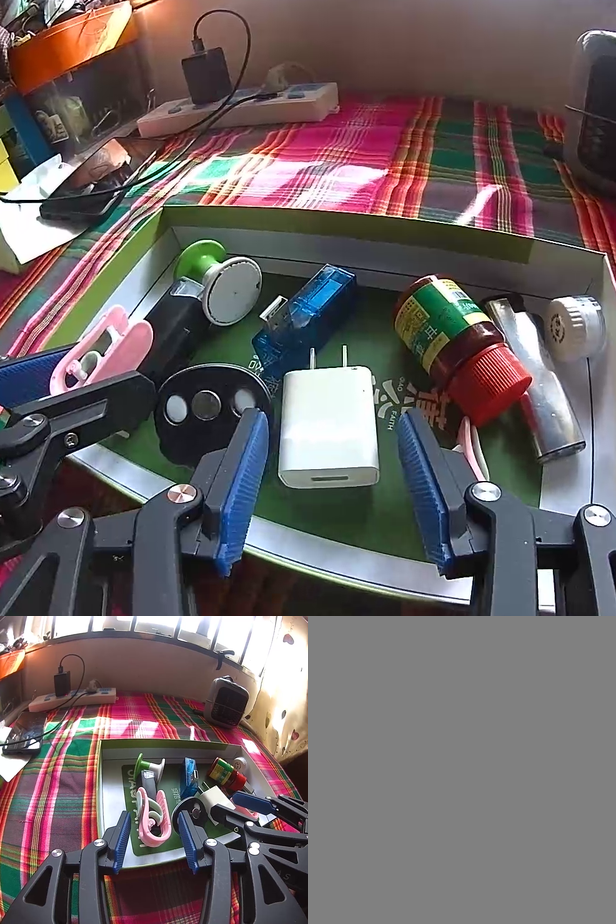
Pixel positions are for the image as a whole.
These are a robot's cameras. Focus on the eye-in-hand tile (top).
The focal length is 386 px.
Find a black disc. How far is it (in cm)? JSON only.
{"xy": [207, 404], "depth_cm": 13.4}
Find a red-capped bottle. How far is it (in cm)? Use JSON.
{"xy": [451, 342], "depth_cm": 13.1}
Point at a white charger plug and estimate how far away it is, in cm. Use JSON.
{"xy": [329, 429], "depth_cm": 12.4}
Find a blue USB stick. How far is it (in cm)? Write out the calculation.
Location: (314, 314)
Endpoints: (257, 362), (356, 277)
Size in the image = sqrt((356 - 257)^2 + (362 - 277)^2) = 130 px
Real size ≈ 5.6 cm
Distance from the camera = focal length * real size / size in the image = 386 * 5.6 / 130 = 16.6 cm
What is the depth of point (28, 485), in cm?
6.6
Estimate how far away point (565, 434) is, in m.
0.12
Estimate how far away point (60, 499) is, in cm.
13.2
